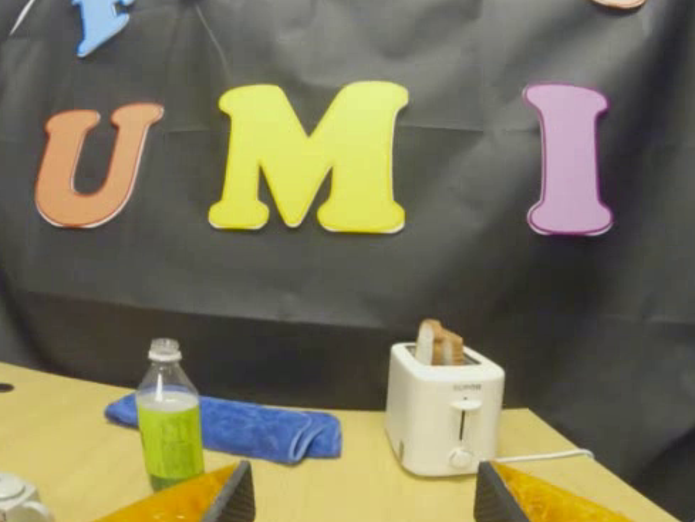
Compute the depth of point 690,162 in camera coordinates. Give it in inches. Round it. 26 in.
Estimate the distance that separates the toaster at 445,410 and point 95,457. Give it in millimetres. About 482 mm apart.
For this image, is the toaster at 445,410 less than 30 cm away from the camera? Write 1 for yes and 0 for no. 0
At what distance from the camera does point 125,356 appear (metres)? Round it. That's 0.88 m.
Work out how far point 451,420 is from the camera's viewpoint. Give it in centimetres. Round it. The depth is 53 cm.
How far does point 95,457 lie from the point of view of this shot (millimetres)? It's roughly 509 mm from the lens.
